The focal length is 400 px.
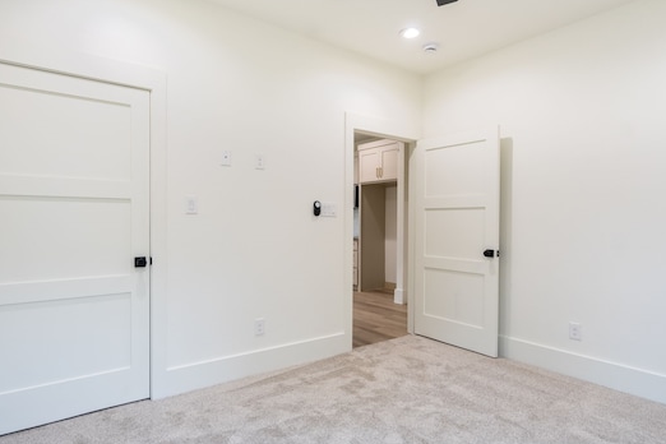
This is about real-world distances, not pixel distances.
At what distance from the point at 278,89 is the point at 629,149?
2515mm

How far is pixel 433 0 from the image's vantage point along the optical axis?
107 inches

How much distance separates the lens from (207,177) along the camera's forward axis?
2.74 meters

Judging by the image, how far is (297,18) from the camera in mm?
2977

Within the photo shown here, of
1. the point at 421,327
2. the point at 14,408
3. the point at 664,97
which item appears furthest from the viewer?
the point at 421,327

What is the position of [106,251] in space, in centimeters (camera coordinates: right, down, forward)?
(-136, 18, 239)

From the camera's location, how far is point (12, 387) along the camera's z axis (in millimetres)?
2123

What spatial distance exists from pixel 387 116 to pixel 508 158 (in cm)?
114

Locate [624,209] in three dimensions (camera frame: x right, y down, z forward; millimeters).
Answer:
(2000, -84, 2817)

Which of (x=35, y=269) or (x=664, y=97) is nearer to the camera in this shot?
(x=35, y=269)

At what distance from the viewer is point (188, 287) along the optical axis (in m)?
2.67

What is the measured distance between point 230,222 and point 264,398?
3.93 ft

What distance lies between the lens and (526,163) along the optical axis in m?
3.37

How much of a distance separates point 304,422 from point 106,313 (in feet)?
4.39

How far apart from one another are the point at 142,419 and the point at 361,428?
126cm

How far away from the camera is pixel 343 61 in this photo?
11.5ft

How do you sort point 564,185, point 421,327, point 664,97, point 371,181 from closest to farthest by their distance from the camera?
point 664,97 < point 564,185 < point 421,327 < point 371,181

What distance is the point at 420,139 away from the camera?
13.4ft

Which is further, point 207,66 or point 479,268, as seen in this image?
point 479,268

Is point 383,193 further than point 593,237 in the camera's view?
Yes

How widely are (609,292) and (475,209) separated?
1.14 metres

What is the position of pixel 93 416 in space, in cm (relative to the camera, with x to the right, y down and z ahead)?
(-138, 112, 231)

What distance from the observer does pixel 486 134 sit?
11.4 feet
